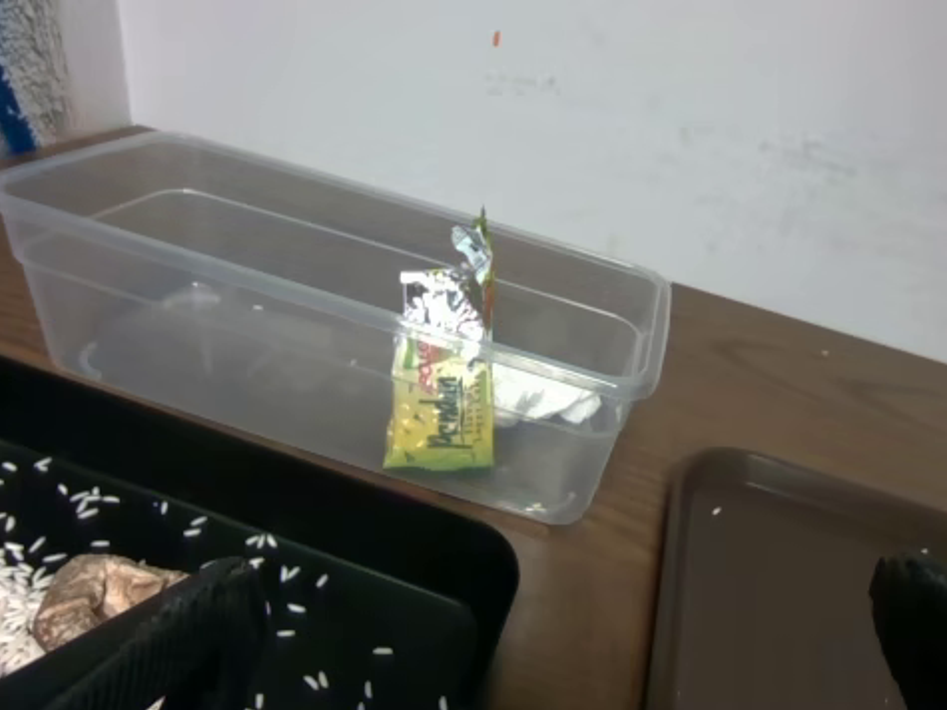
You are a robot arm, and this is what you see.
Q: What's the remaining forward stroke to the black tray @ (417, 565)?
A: 5.4 inches along the approach axis.
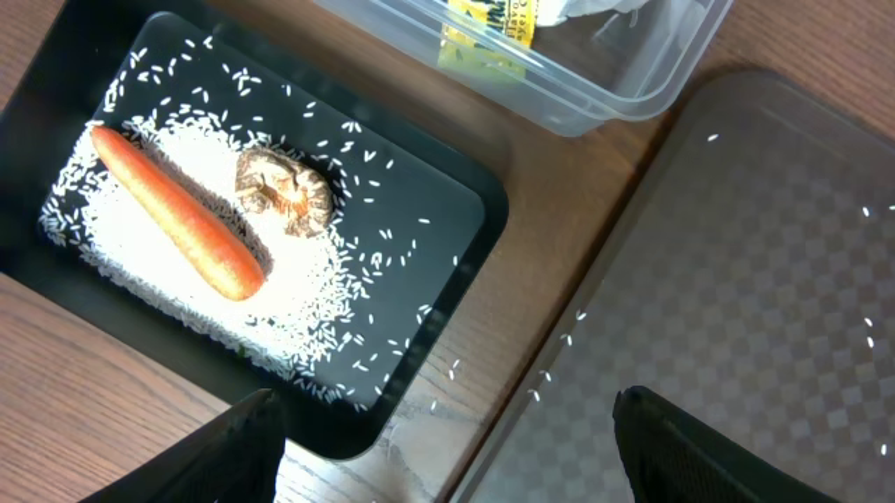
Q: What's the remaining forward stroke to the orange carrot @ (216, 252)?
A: 6.4 inches along the approach axis.
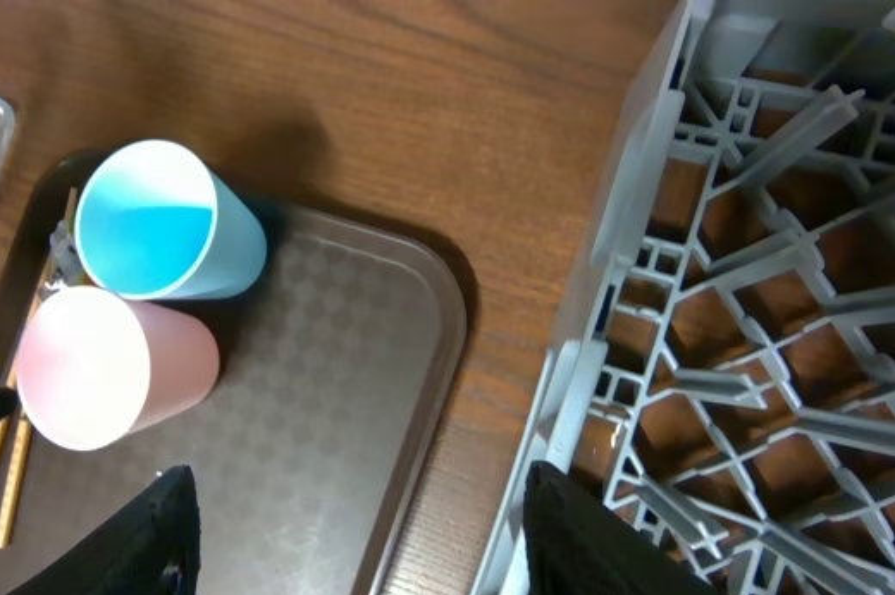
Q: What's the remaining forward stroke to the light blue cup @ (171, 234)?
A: 9.2 inches along the approach axis.
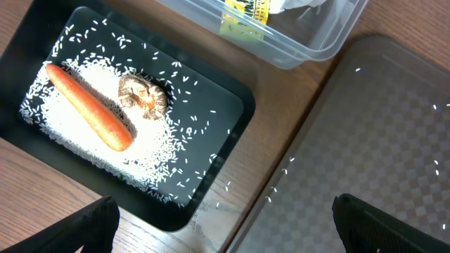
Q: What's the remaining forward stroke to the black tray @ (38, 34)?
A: 8.6 inches along the approach axis.
